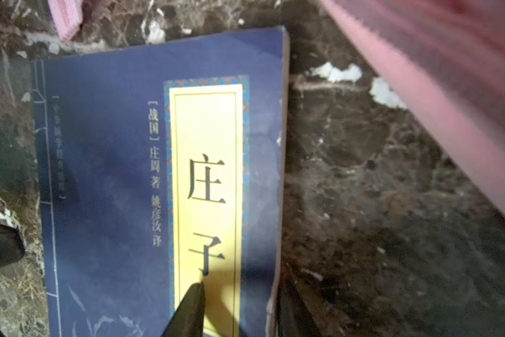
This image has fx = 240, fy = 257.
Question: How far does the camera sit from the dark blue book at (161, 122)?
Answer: I'd say 9.4 centimeters.

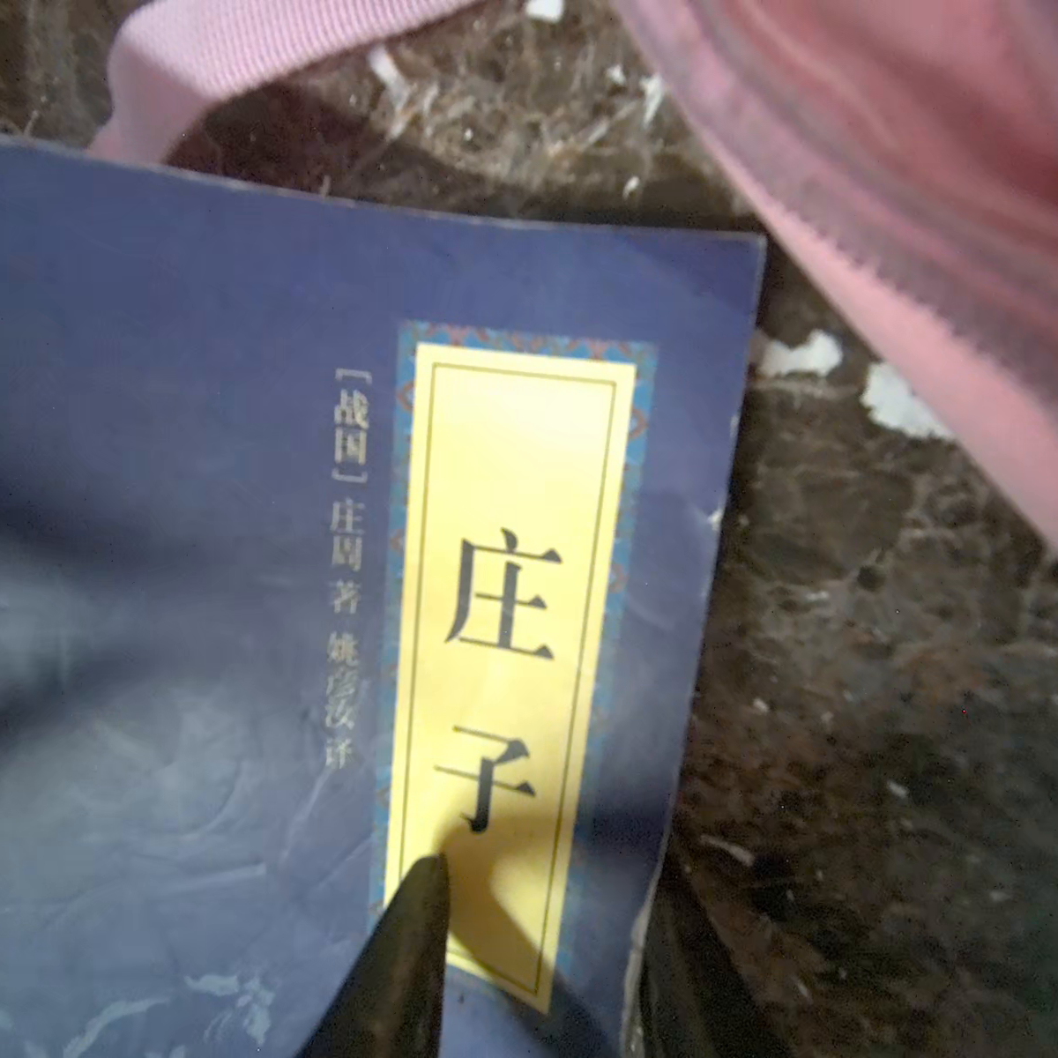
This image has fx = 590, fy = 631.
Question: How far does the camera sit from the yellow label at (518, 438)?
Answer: I'd say 8.2 centimeters.

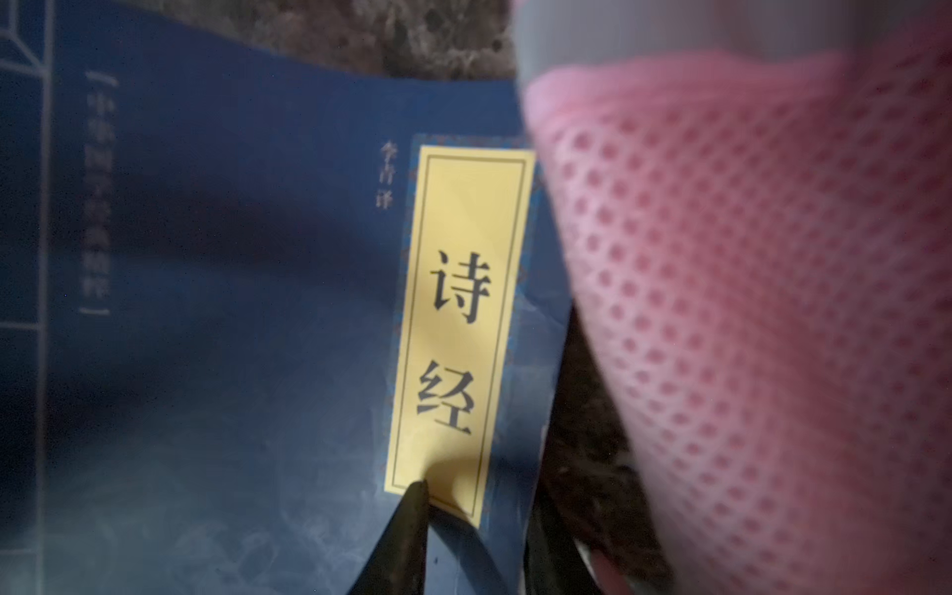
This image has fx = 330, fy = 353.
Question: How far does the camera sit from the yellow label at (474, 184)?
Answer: I'd say 8.0 centimeters.

